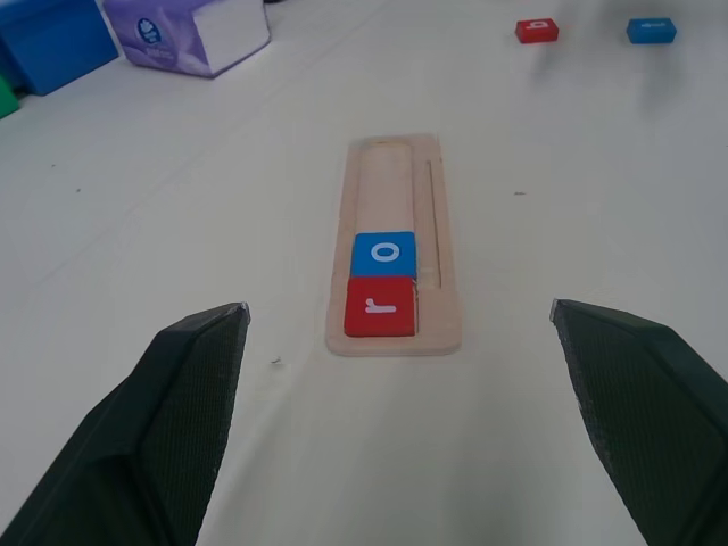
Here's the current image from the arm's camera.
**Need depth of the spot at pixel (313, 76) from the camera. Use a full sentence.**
Measured from the camera, the spot at pixel (313, 76) is 384 mm away.

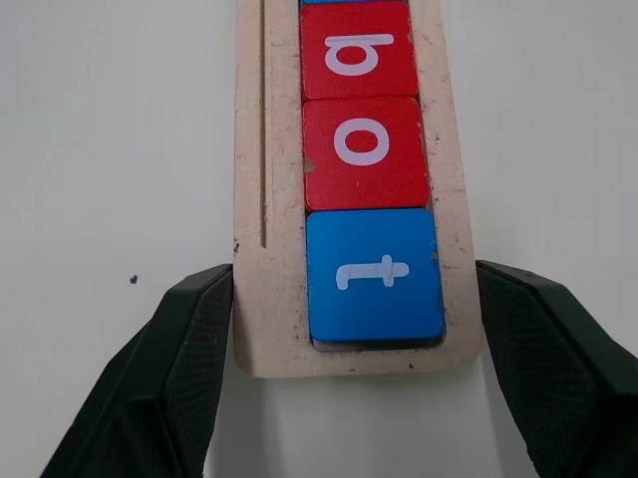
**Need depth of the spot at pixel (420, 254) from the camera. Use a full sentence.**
Measured from the camera, the spot at pixel (420, 254) is 93 mm away.

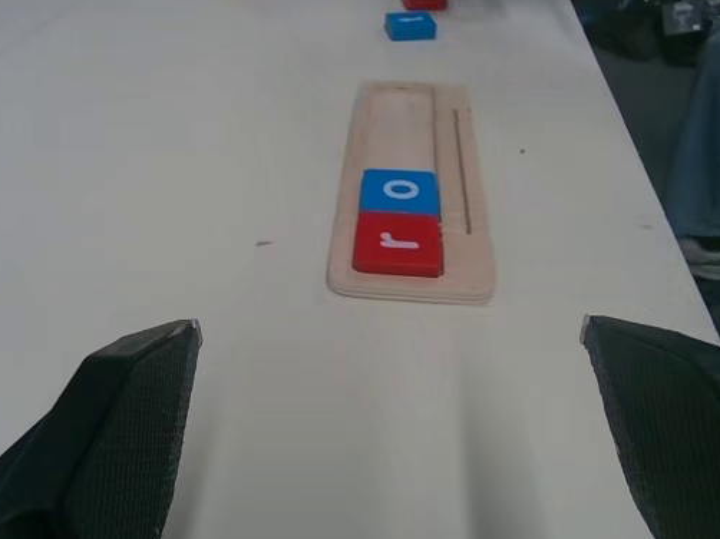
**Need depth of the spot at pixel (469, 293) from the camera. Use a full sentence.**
Measured from the camera, the spot at pixel (469, 293) is 199 mm away.

